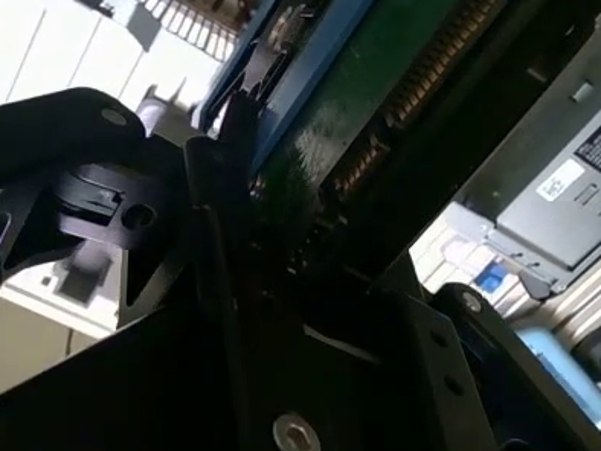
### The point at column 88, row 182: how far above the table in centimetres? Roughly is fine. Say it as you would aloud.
Thirty-eight centimetres.

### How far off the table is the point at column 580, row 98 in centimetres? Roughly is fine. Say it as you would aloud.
Fifteen centimetres.

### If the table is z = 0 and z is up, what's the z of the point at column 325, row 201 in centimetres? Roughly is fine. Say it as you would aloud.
Thirty-eight centimetres.

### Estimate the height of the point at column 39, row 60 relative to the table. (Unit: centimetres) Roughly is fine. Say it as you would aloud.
Zero centimetres.

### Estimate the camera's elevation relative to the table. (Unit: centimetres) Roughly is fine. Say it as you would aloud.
Forty-seven centimetres.

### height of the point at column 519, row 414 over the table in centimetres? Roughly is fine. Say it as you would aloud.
Forty centimetres.

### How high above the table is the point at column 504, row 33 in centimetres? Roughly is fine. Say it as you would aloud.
Thirty-eight centimetres.

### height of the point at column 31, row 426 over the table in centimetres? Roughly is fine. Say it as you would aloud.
Forty-three centimetres.

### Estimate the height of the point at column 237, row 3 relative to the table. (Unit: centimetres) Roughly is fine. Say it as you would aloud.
Three centimetres.

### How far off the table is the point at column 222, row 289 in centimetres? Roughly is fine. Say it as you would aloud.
Forty-one centimetres.

